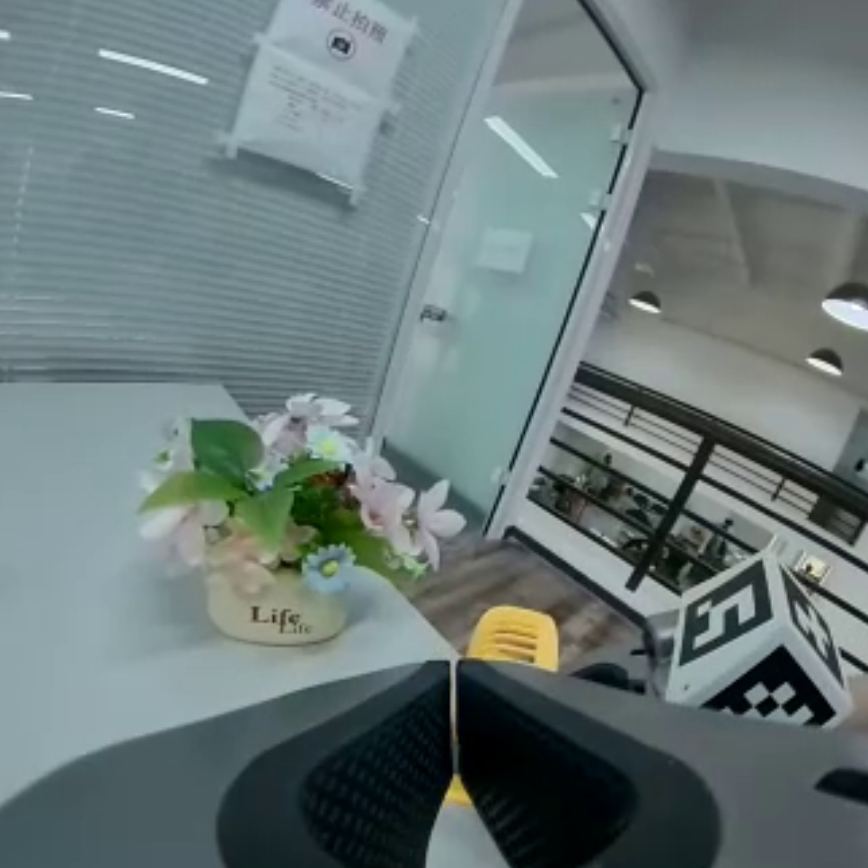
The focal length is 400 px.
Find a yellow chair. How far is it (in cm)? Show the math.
Location: (513, 640)
Endpoints: (473, 629), (559, 641)
Size in the image = √((559 - 473)² + (641 - 629)²) = 87 px
Real size ≈ 4.6 cm
Depth = focal length · real size / size in the image = 400 · 4.6 / 87 = 21.1 cm
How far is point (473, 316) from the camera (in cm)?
201.1
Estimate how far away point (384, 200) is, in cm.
89.9
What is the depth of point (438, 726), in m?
0.10
